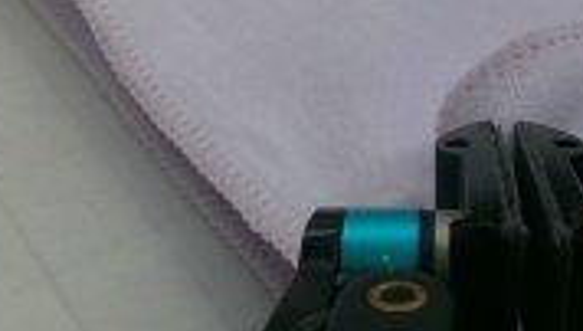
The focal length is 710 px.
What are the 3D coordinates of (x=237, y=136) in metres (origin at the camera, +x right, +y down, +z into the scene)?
(-0.009, -0.005, 0.134)

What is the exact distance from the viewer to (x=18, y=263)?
0.451ft

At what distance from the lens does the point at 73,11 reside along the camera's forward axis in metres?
0.171

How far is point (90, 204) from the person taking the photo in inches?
5.79

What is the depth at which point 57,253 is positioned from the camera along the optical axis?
5.49 inches

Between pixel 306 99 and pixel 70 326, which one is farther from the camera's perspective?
pixel 306 99

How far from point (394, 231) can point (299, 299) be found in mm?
14

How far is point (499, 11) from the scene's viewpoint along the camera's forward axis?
7.26 inches

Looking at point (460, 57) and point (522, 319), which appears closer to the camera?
point (522, 319)

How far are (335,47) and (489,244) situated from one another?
0.323ft

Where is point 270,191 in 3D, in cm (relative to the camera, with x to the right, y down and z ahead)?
(-0.3, 0.4, 12.3)

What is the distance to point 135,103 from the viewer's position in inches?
5.71

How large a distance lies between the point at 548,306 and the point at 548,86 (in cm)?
8.3

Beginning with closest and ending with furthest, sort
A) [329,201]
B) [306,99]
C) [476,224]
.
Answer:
1. [476,224]
2. [329,201]
3. [306,99]

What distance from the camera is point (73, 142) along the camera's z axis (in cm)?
15.6

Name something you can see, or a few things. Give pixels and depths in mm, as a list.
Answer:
- stitched hem (506, 70): 145 mm

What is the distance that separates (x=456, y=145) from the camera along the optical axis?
0.098 meters

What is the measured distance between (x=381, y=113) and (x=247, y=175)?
0.044 metres
